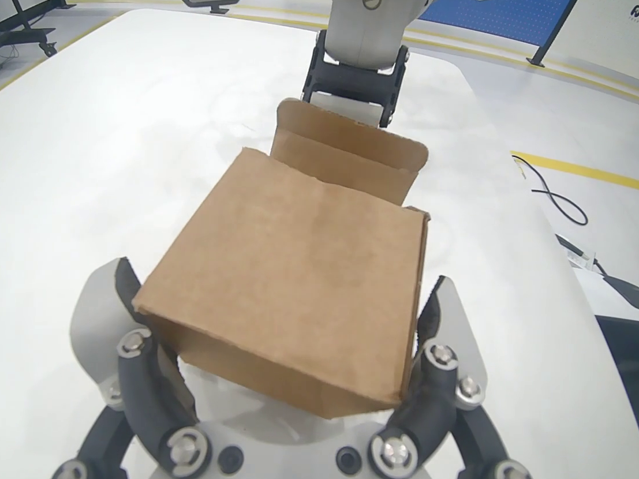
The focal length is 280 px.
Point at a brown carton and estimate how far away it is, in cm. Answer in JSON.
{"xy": [286, 289], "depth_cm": 8.9}
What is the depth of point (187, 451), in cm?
5.7
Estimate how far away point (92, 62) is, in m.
0.33
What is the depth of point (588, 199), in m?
1.26
